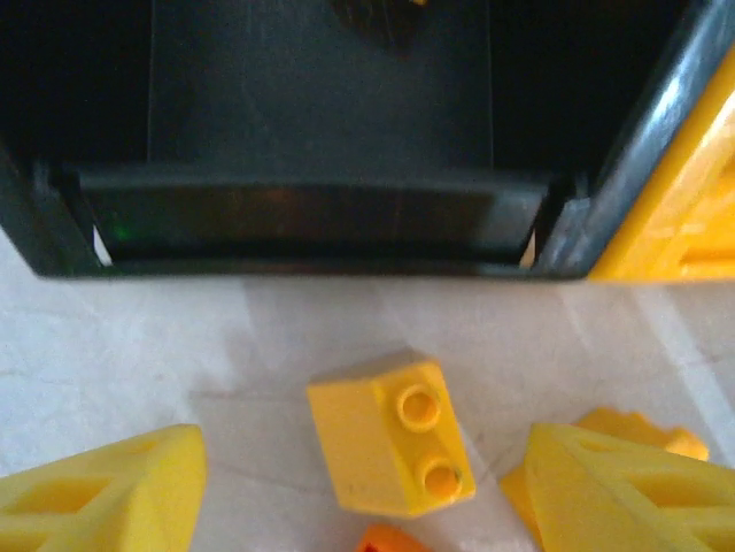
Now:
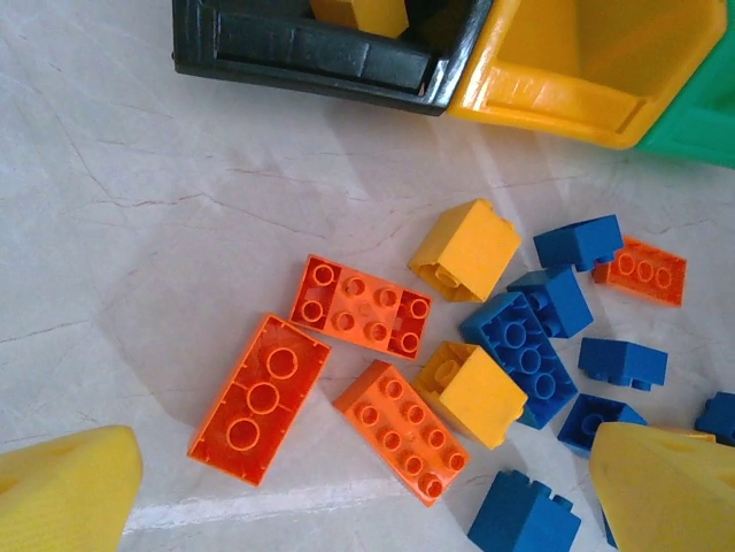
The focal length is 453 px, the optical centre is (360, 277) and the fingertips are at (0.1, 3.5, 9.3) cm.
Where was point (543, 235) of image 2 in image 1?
out of view
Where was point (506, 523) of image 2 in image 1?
out of view
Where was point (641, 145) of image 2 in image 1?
out of view
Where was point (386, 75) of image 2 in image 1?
[451, 237]
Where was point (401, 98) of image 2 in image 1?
[483, 271]
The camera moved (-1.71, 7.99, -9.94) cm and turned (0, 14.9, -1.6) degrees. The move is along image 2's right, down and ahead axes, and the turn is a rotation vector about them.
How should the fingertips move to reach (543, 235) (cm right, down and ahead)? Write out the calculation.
Match in image 1: out of view, so can't triangulate
Depth ≈ 25.7 cm
Right of the camera = (x − centre x) × depth ÷ focal length = (543 − 360) × 25.7 ÷ 453 = 10.4 cm
Down from the camera = (y − centre y) × depth ÷ focal length = (235 − 277) × 25.7 ÷ 453 = -2.4 cm
Offset = (right, down, depth) − fingertips = (10.4, -2.4, 25.7) − (0.1, 3.5, 9.3) = (10.3, -5.9, 16.4) cm
If I closed now, would that point be between the fingertips? no
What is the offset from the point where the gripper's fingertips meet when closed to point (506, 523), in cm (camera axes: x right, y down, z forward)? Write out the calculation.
Match in image 1: out of view, so can't triangulate
Depth ≈ 21.9 cm
Right of the camera ≈ 7.1 cm
Down from the camera ≈ 12.1 cm
Offset = (right, down, depth) − fingertips = (7.1, 12.1, 21.9) − (0.1, 3.5, 9.3) = (7.0, 8.6, 12.6) cm
If I closed now, would that point be between the fingertips? no
